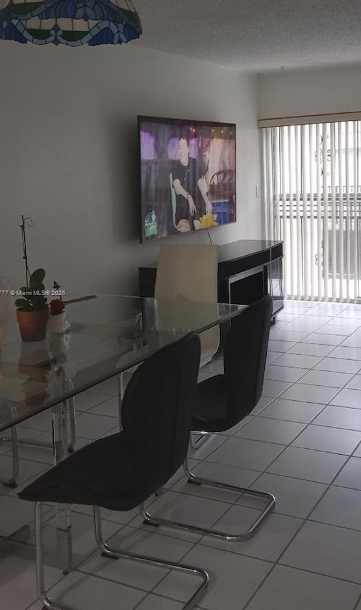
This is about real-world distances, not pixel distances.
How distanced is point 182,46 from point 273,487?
3664 millimetres

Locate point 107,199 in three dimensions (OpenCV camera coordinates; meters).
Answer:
(-0.53, -0.76, 4.97)

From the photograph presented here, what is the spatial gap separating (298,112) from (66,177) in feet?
11.8

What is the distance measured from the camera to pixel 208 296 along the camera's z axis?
404 cm

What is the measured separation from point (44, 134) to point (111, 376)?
2.40 meters

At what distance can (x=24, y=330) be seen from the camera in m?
2.86

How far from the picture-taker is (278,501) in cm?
304

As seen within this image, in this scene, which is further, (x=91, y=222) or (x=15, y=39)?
(x=91, y=222)

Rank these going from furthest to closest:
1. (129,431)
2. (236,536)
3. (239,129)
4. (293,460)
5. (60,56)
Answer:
(239,129), (60,56), (293,460), (236,536), (129,431)

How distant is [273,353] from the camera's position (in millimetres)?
5474

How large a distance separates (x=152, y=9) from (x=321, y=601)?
11.0ft

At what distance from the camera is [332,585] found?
2.42 metres

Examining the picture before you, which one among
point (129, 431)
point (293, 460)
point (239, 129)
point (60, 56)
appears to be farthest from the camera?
point (239, 129)

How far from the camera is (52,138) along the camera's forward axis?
4.38m

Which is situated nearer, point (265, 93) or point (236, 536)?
point (236, 536)

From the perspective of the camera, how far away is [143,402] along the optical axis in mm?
2143

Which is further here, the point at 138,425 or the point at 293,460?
the point at 293,460

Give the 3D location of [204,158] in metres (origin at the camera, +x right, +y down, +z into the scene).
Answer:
(0.21, -1.31, 6.13)

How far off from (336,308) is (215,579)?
4948 millimetres

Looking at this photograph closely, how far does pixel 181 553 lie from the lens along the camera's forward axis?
268cm

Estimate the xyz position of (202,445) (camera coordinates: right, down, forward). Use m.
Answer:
(0.12, 0.75, 3.70)

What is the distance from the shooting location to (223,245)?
6.67 m

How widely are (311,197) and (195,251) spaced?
3.65 meters
